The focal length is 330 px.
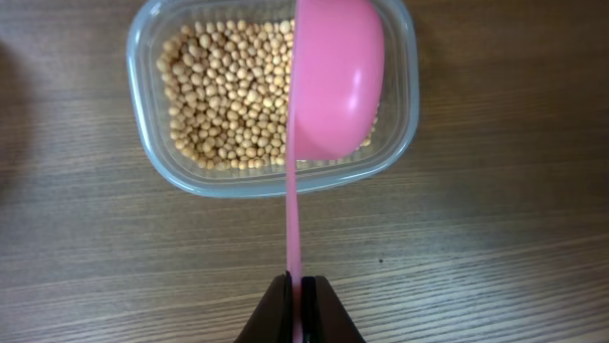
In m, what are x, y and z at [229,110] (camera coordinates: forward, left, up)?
(0.223, 0.051, 0.042)

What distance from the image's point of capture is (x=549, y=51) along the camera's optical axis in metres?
0.281

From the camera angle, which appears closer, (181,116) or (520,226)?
(181,116)

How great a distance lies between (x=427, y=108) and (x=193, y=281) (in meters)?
0.240

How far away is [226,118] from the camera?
223 millimetres

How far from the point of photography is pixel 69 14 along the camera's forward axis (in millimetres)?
221

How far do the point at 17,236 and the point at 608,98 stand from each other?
508 mm

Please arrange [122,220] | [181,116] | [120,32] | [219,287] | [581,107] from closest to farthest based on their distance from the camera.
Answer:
1. [181,116]
2. [120,32]
3. [122,220]
4. [219,287]
5. [581,107]

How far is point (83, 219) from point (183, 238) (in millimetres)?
74

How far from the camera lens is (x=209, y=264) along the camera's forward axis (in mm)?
264

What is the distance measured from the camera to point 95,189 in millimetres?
241

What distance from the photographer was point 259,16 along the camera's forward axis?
20.0 cm

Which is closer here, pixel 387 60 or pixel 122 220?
pixel 387 60

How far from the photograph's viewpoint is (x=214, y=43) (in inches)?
8.05

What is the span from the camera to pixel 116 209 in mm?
246

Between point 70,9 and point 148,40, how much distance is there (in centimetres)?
10.3

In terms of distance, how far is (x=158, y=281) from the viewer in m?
0.259

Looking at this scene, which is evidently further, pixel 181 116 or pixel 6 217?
pixel 6 217

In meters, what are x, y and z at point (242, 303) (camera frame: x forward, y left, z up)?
(0.273, 0.052, -0.111)

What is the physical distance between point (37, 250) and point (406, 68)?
29.2cm

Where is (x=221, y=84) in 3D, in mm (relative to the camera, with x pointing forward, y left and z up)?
(211, 54, 56)

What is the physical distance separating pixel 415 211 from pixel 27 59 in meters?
0.316

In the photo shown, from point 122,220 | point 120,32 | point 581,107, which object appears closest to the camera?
point 120,32
